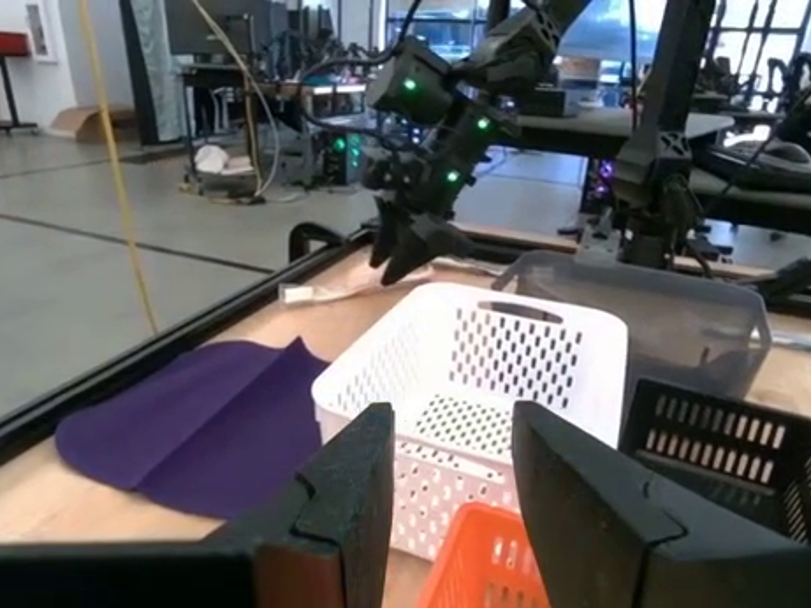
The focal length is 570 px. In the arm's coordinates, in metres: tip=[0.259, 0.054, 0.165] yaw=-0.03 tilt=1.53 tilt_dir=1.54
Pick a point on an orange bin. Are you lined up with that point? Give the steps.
Orange bin: pixel (484, 591)
Spot straight below the gripper: below the image
Offset right in the image: about 0.037 m
Offset up in the image: about 0.097 m
Image right, in the arm's axes = (cos(yaw), sin(yaw)) = (cos(-0.03), sin(-0.03)) = (1.000, -0.030)
Image up, in the arm's axes = (-sin(yaw), cos(yaw)) = (0.030, 1.000)
Move = offset right * image right + offset up * image up = 0.037 * (1.000, -0.030) + 0.097 * (0.030, 1.000) = (0.040, 0.096) m
New position = tip + move = (0.259, 0.054) + (0.040, 0.096) = (0.299, 0.150) m
Length of the move = sqrt(0.040^2 + 0.096^2) = 0.104 m
Lined up (within 0.02 m)? 0.104 >= 0.02, so no
